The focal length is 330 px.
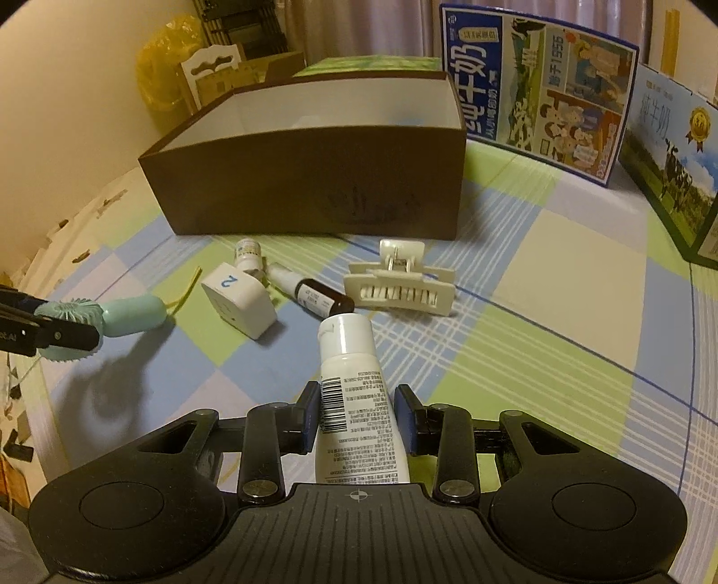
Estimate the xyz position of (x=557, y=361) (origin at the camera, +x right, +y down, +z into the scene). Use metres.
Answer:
(0.154, 0.039, 0.225)

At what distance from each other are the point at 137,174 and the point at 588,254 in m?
1.710

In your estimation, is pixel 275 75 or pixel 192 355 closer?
pixel 192 355

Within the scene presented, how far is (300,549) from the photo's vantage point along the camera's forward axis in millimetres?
42

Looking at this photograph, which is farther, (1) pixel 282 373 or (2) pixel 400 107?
(2) pixel 400 107

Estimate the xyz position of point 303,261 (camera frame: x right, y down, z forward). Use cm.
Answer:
(-5.3, -4.8, 32.2)

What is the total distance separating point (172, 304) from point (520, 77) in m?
0.512

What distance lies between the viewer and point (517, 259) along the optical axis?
0.965 ft

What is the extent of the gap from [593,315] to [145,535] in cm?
32.2

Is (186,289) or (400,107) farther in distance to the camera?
(400,107)

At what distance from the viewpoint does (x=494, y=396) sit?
0.216 metres

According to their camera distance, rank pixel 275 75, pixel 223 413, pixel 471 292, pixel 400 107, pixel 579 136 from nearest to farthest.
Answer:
pixel 223 413, pixel 471 292, pixel 579 136, pixel 400 107, pixel 275 75

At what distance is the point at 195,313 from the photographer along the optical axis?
0.953ft

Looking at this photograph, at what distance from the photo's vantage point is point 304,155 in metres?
0.268

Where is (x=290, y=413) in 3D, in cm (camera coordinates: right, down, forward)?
(-2.0, 3.1, 9.6)

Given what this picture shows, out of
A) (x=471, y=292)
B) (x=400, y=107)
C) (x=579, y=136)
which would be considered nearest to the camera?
(x=471, y=292)

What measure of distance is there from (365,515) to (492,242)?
12.21 inches

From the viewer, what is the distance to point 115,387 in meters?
0.242

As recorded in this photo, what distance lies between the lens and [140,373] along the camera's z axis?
251 mm

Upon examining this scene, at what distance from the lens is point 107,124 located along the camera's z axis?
1.061 meters

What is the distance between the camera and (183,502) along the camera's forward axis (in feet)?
0.160

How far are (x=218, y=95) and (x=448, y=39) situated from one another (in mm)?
1074

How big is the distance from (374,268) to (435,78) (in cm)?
32.5
